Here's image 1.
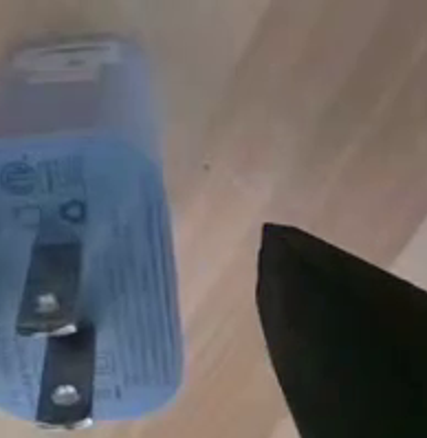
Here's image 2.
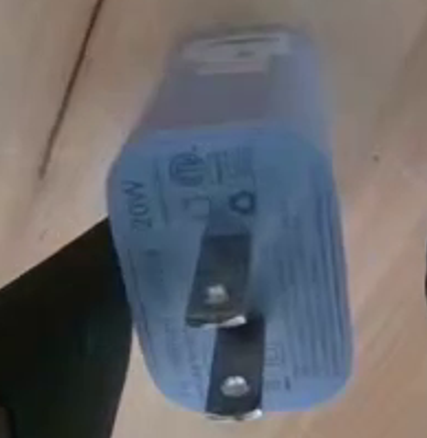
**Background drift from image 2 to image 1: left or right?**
left

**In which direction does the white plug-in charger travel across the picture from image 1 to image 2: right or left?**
right

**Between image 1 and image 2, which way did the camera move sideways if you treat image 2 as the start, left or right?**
right

